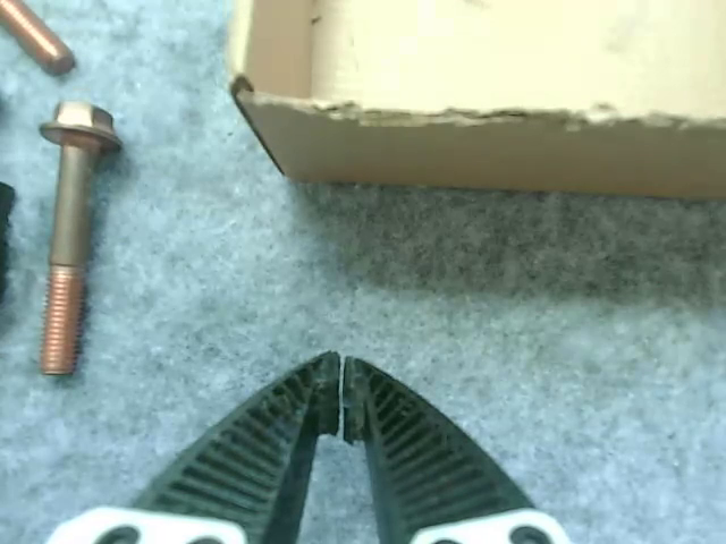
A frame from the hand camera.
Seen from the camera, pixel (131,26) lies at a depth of 157 millimetres.
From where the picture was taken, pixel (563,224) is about 142 millimetres away.
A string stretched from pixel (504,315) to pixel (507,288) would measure 8 millimetres.
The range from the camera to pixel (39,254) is 146 millimetres.
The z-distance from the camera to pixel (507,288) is 140 millimetres.
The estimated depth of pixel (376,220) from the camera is 144 millimetres.
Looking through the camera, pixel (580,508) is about 131 millimetres away.
